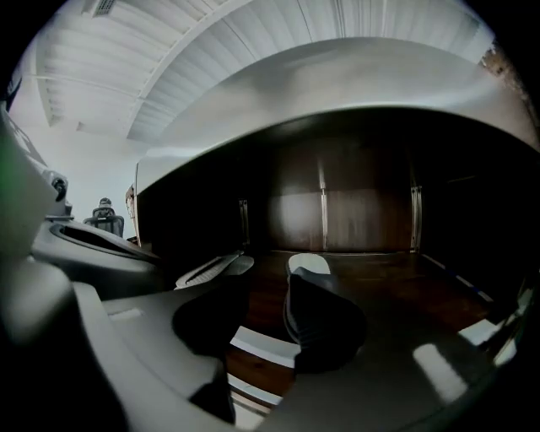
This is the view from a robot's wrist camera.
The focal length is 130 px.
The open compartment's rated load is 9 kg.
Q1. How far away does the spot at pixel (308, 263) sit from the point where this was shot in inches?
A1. ~11.1 inches.

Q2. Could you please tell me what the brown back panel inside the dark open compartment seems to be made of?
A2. It seems to be made of wood.

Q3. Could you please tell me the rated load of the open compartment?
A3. 9 kg

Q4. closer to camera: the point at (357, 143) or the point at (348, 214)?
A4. The point at (357, 143).

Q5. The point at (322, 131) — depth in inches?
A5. ~2.9 inches.

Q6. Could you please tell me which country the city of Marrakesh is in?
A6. Morocco

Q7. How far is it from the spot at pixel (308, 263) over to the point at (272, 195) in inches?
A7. ~12.9 inches.

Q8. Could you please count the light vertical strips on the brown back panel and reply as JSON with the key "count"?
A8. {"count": 3}

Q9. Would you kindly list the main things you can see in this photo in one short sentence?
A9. I can see a dark brown open compartment with a pale curved top edge, black gripper fingers, a white ceiling and a dark chair in the background.

